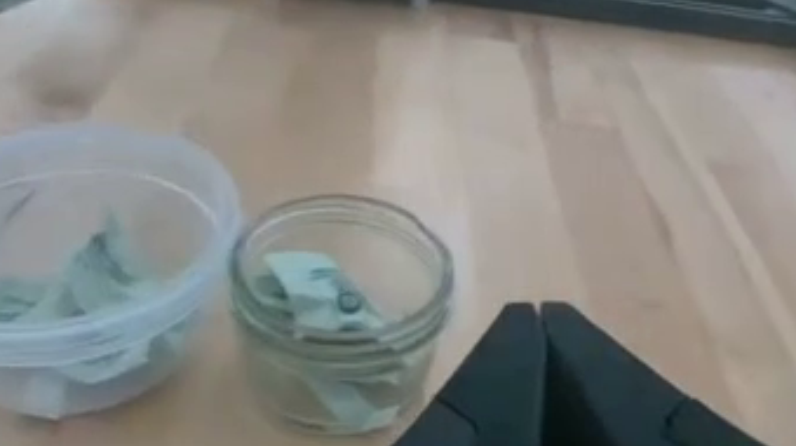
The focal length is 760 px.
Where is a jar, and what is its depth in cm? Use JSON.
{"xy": [339, 346], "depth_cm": 22.8}
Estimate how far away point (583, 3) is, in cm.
58.1
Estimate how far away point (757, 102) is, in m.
0.52
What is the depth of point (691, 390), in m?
0.29
